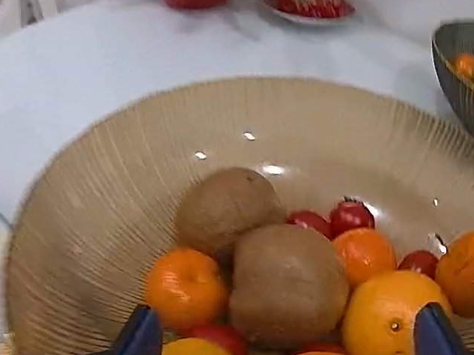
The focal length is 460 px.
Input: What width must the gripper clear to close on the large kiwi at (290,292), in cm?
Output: 5.5 cm.
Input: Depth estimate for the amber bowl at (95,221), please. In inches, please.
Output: 9.2 in.
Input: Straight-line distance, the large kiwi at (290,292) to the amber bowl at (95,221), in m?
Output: 0.112 m.
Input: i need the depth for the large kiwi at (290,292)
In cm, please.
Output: 20.6 cm.
